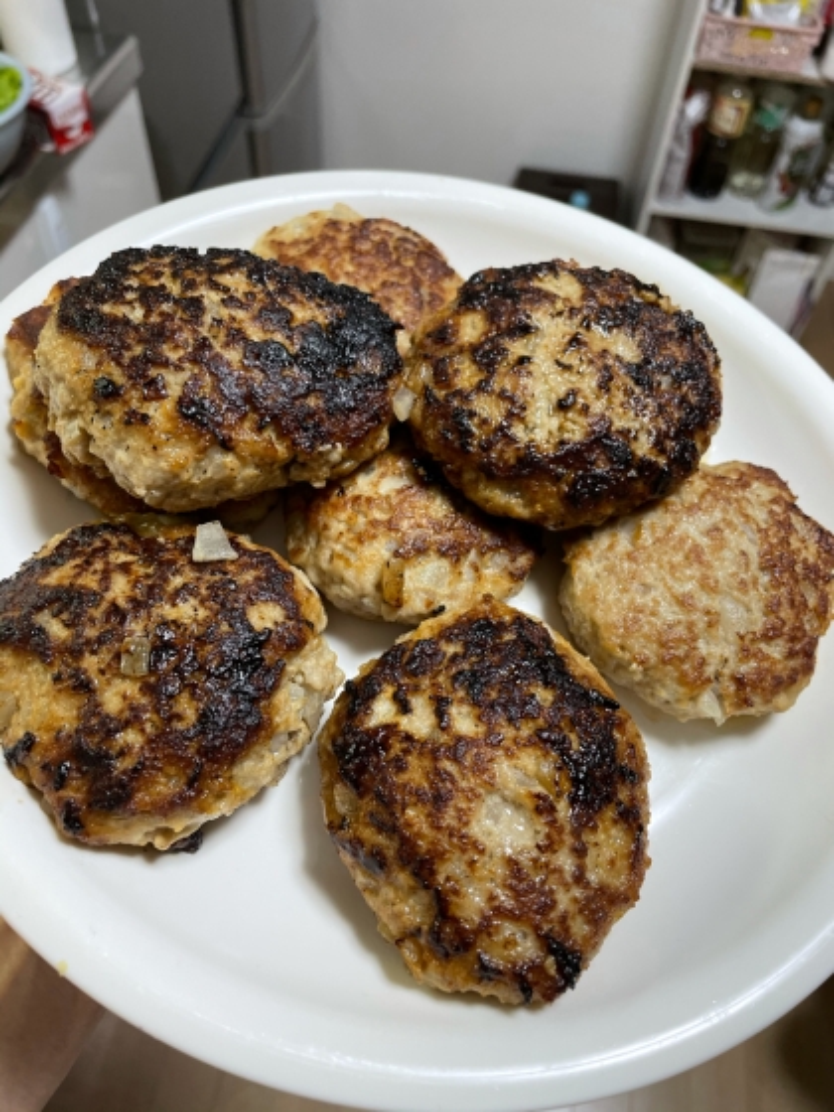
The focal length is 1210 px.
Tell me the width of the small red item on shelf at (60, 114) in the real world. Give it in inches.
3.0 in

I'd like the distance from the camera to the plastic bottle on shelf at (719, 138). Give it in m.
1.990 m

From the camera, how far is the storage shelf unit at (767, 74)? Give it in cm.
188.0 cm

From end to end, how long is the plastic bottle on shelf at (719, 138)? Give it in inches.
7.9 in

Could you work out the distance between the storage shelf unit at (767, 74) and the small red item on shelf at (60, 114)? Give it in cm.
106.8 cm

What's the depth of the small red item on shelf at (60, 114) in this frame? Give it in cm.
157.2 cm

